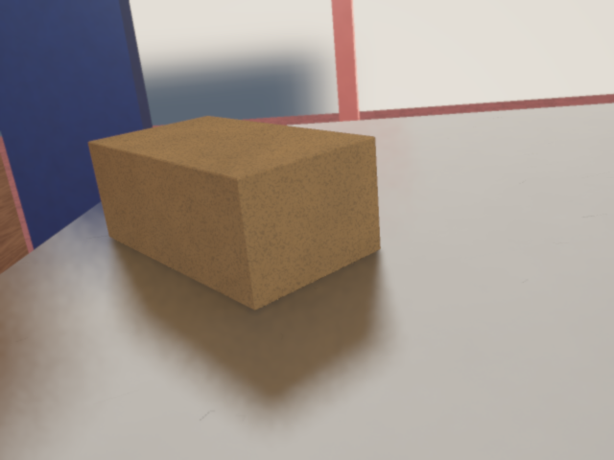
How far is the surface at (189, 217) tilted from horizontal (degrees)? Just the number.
90

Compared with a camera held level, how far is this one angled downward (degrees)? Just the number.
21

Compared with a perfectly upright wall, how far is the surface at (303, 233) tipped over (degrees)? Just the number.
0

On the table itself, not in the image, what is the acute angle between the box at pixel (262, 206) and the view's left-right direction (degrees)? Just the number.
48

